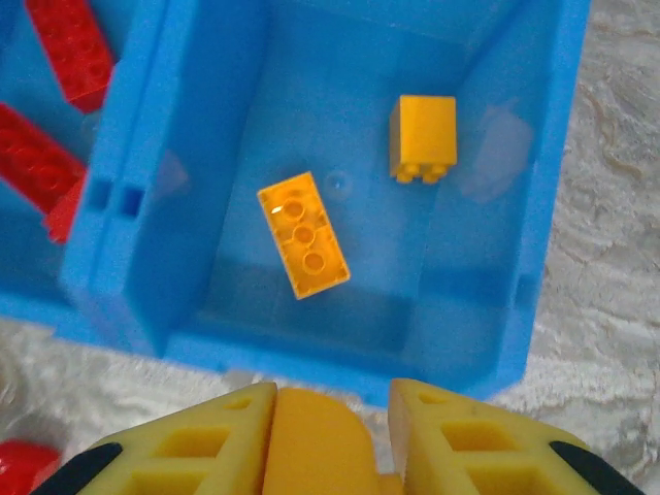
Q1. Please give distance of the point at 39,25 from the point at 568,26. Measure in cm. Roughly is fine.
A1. Around 27 cm.

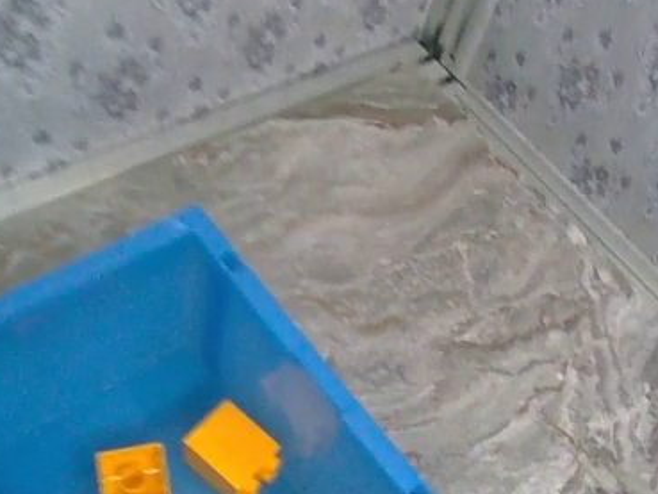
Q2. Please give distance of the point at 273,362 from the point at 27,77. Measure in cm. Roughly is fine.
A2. Around 24 cm.

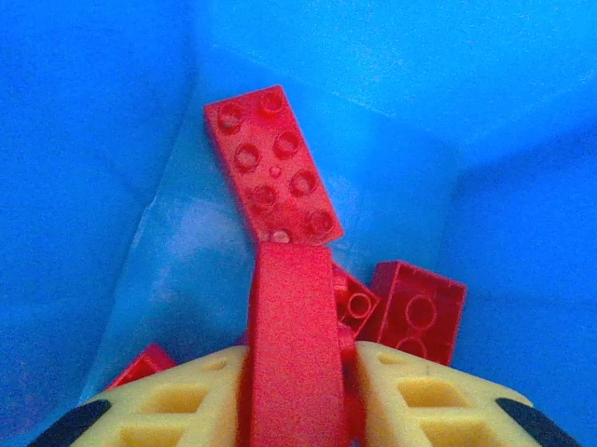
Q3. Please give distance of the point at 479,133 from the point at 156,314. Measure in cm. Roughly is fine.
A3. Around 15 cm.

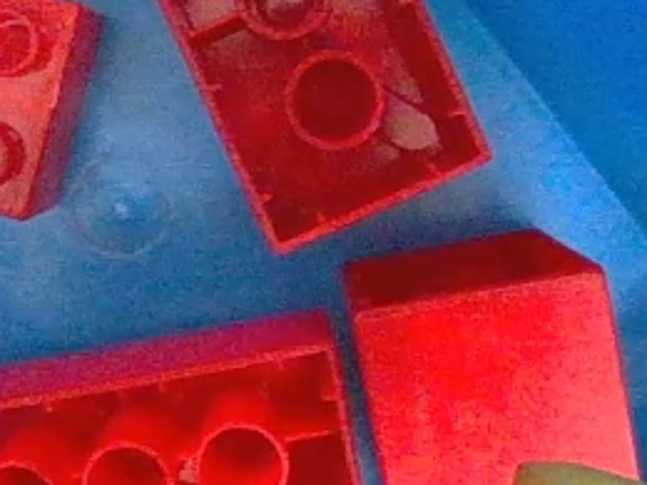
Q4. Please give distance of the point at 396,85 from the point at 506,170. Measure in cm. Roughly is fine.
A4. Around 3 cm.

